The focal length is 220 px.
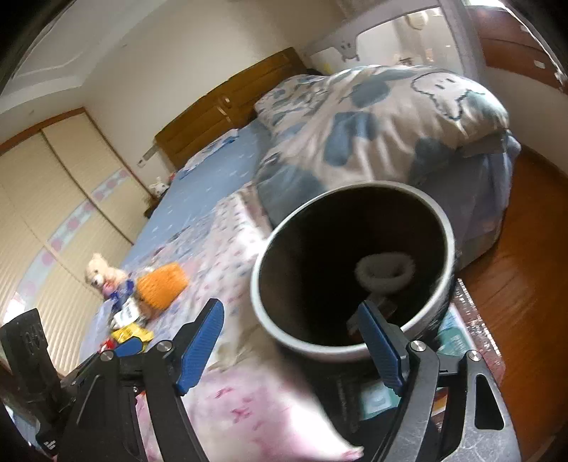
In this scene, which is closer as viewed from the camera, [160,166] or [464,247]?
[464,247]

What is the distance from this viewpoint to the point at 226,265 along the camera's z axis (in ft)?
1.022

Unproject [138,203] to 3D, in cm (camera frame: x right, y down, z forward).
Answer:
(-181.0, -48.6, 214.6)

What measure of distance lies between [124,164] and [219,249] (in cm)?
278.4

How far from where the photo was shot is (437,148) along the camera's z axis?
27.4 cm

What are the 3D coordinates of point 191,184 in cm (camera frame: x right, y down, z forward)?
(-66.3, -40.0, 134.4)

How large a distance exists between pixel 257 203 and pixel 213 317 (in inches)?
13.51

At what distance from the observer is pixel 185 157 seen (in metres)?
2.129

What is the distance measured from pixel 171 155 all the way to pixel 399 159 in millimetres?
2497

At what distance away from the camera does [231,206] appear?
454mm

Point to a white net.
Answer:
(385,272)

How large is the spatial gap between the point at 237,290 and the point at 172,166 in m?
2.554

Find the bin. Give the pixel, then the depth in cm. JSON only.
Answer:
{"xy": [284, 334], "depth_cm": 16.6}

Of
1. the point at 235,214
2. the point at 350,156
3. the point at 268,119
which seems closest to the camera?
the point at 350,156

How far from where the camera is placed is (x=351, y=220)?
0.283m

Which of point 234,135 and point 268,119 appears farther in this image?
point 234,135

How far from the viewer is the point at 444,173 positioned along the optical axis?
1.178 feet

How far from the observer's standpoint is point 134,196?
83.32 inches

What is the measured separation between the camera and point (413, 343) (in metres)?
0.069
